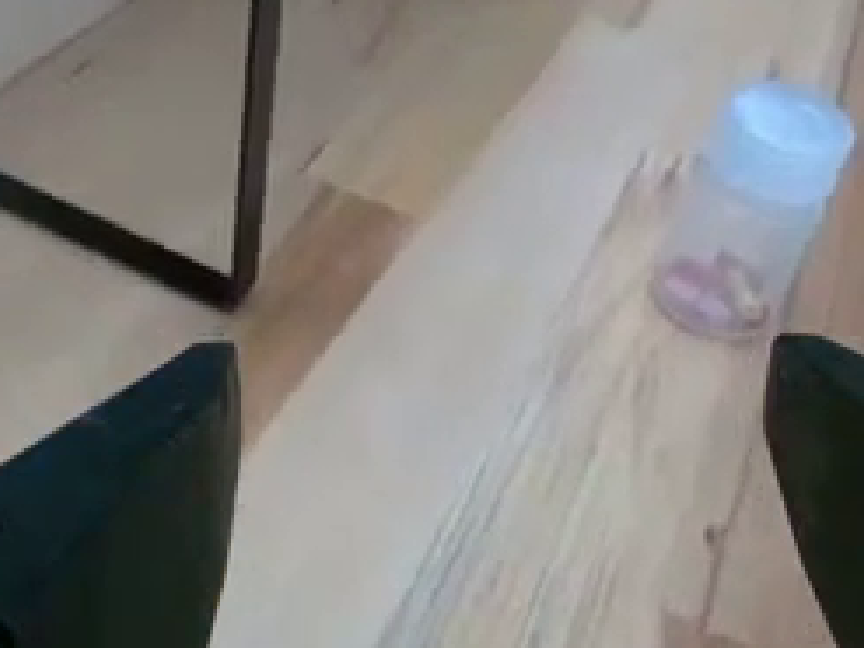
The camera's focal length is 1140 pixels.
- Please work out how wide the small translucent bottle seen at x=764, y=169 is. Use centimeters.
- 3.3 cm
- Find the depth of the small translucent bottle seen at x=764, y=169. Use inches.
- 10.6 in
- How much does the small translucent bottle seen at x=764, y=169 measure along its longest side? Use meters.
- 0.067 m
